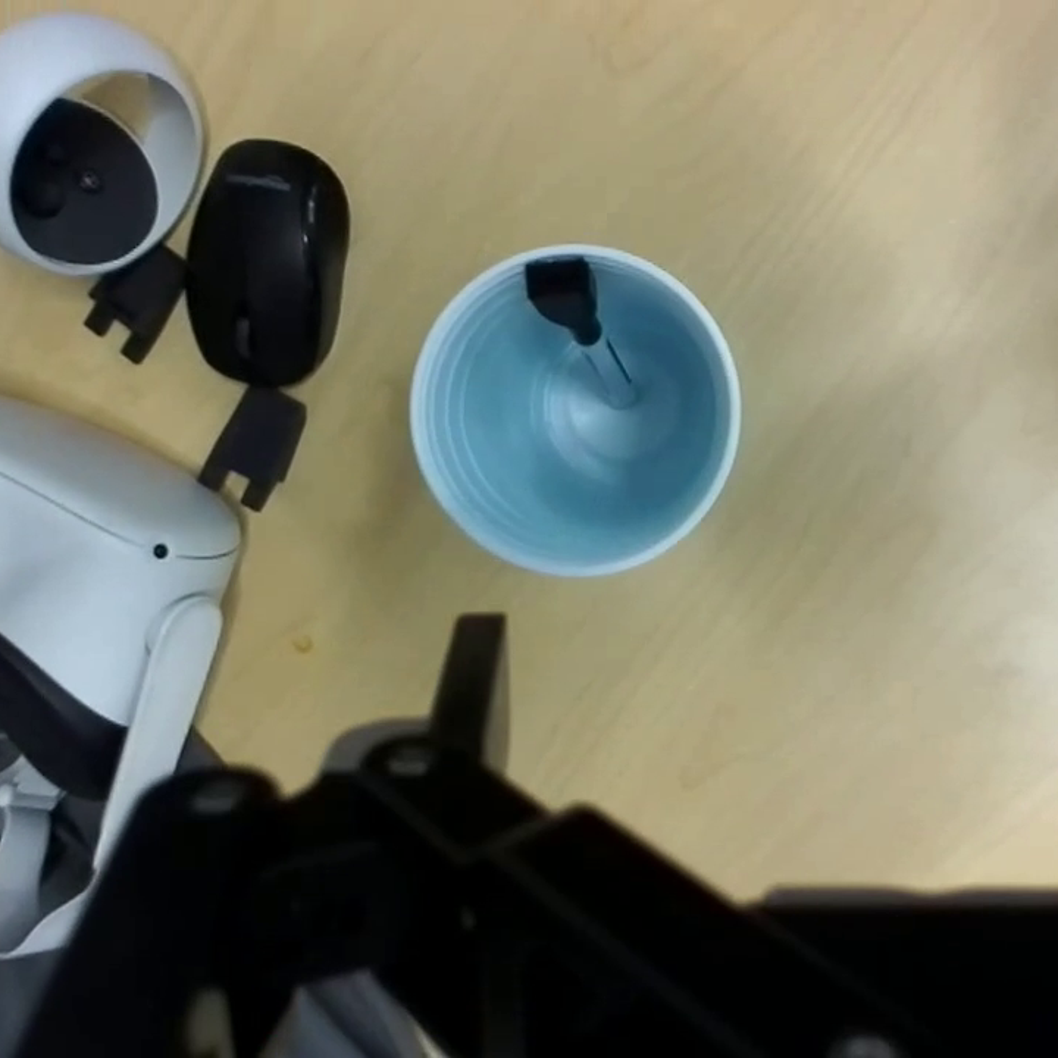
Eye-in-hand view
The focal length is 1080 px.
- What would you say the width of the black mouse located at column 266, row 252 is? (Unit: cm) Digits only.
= 6
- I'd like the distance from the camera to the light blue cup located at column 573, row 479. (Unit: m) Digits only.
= 0.42
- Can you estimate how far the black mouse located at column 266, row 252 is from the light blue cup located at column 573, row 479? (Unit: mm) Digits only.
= 147
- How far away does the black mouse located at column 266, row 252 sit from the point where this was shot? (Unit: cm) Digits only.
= 41
